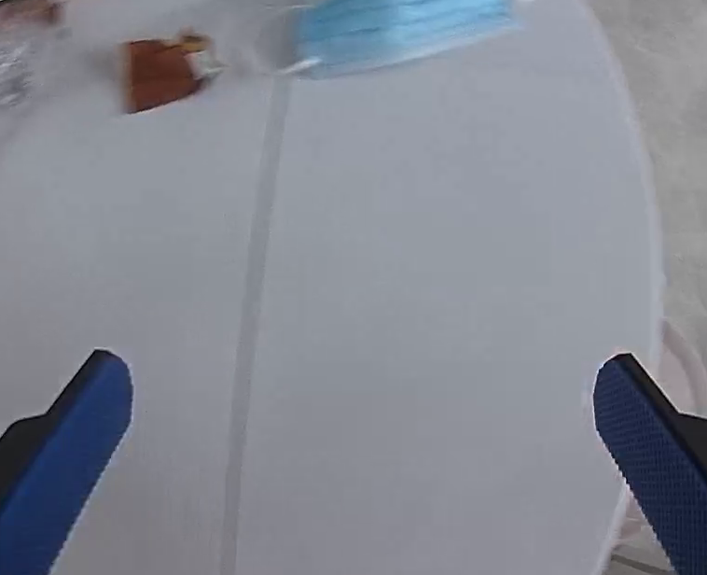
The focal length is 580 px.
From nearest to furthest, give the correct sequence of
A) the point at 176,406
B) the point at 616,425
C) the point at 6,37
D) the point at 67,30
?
1. the point at 616,425
2. the point at 176,406
3. the point at 6,37
4. the point at 67,30

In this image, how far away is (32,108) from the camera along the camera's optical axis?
33.9cm

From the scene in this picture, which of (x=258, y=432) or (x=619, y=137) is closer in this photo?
(x=258, y=432)

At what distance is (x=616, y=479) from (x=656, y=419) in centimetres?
22.5

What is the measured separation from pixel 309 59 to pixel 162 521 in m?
0.284

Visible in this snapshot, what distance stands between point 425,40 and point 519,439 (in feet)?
0.849

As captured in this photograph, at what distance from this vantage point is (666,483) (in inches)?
3.26

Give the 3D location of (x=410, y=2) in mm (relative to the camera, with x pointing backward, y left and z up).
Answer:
(-339, -37, 183)

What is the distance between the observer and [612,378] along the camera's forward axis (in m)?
0.108

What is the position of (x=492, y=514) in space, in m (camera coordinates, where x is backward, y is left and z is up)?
(-0.271, -0.069, -0.117)

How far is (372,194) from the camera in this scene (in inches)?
12.92

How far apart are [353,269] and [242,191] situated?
79mm

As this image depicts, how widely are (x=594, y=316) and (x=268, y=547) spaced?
21.4 cm

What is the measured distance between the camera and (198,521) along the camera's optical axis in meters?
0.263

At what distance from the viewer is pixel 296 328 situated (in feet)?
0.983

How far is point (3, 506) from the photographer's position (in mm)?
66

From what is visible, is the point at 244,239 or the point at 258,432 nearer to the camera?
the point at 258,432

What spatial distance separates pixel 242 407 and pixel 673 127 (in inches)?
56.49

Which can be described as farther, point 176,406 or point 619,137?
point 619,137

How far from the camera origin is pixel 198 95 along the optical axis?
0.346 m

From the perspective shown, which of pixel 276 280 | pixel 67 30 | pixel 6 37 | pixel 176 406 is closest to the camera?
pixel 176 406

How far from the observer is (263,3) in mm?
379

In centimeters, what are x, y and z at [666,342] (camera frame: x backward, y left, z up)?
(-55.3, -33.4, -6.8)
